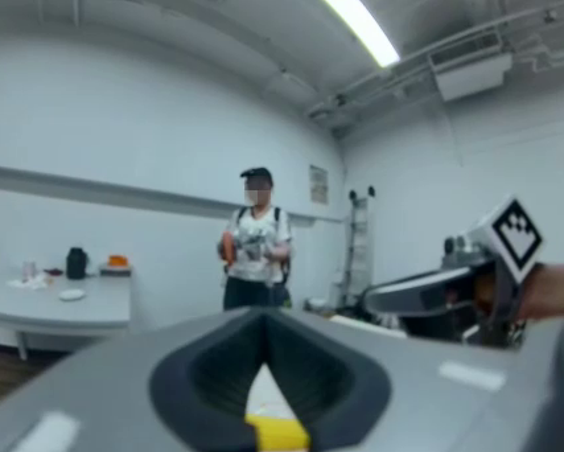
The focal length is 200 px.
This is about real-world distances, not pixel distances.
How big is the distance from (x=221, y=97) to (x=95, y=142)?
4.487 ft

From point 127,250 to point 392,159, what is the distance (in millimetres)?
3527

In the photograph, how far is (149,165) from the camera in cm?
142.6

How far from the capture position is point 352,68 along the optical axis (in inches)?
84.15

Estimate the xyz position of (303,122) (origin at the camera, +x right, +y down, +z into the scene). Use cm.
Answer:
(34.4, -157.0, 278.9)

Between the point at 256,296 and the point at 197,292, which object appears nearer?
the point at 256,296

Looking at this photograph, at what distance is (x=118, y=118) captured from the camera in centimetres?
121.2

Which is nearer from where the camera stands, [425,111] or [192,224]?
[192,224]

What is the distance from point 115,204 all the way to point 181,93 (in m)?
1.25

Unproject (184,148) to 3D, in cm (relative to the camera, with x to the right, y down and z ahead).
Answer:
(-90.2, -71.5, 162.6)

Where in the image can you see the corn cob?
(279, 435)

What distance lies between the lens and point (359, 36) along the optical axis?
51.09 inches

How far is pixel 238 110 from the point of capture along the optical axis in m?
2.03

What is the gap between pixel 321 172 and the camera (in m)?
3.00

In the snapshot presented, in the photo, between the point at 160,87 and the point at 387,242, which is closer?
the point at 160,87

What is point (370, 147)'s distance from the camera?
3045 millimetres

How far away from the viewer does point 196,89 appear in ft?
5.50

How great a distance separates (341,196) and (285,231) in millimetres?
2402
